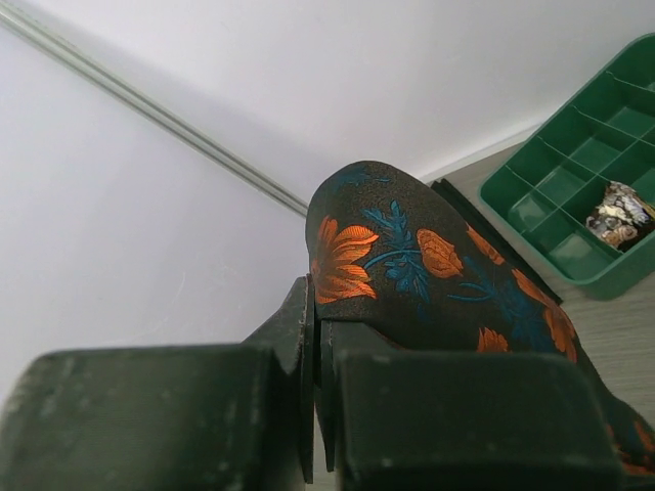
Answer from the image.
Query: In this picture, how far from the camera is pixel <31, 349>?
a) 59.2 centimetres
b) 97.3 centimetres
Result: a
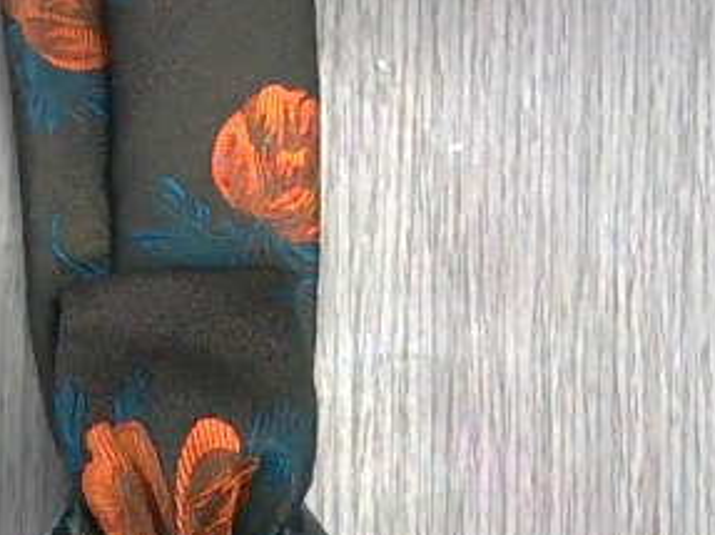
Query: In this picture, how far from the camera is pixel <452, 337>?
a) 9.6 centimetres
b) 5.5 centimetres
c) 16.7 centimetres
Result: c
